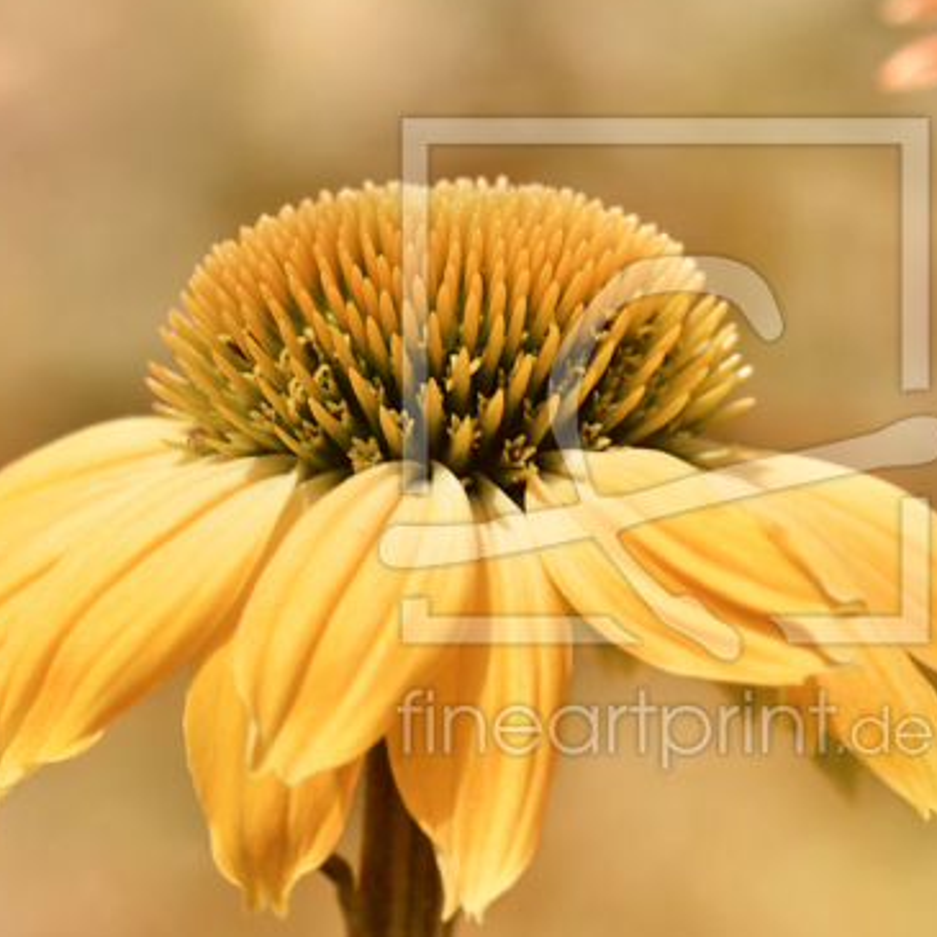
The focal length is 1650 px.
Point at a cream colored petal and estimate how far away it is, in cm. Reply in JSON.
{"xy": [471, 730], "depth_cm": 9.4}
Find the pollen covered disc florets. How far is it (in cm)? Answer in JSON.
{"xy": [450, 332], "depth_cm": 11.0}
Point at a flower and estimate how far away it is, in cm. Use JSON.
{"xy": [478, 542], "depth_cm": 9.9}
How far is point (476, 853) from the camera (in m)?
0.092
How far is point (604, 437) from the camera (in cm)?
11.0
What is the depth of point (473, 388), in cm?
10.9
